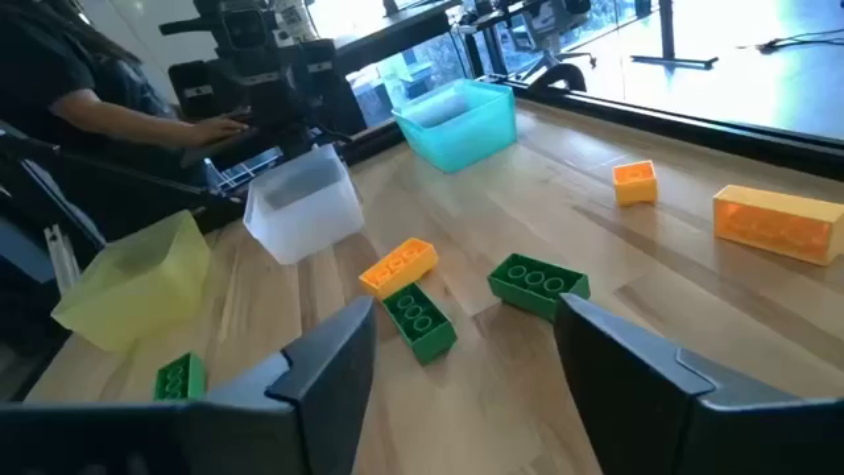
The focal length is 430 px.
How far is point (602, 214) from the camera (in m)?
0.368
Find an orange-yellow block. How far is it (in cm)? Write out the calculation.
Pixel: (789, 224)
Edge pixels: (773, 251), (784, 194)
Size in the image = sqrt((784 - 773)^2 + (251 - 194)^2) = 58 px
Real size ≈ 3.6 cm
Distance = focal length * real size / size in the image = 430 * 3.6 / 58 = 26.7 cm
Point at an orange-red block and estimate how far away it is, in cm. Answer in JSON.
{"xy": [634, 177], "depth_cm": 35.6}
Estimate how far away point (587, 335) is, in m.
0.087
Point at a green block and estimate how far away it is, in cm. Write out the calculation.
Pixel: (529, 281)
Edge pixels: (530, 311), (547, 263)
Size in the image = sqrt((547 - 530)^2 + (311 - 263)^2) = 51 px
Real size ≈ 3.7 cm
Distance = focal length * real size / size in the image = 430 * 3.7 / 51 = 31.2 cm
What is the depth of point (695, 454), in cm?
5.8
